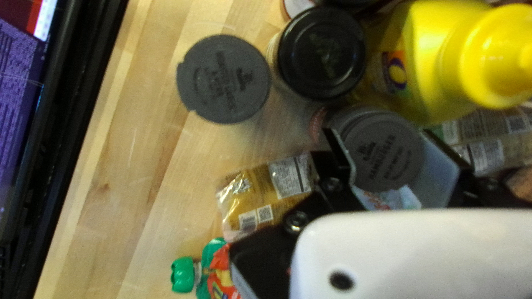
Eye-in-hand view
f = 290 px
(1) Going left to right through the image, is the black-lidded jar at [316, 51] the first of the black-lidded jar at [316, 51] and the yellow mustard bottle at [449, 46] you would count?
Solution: Yes.
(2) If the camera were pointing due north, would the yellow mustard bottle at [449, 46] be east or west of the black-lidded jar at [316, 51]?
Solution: East.
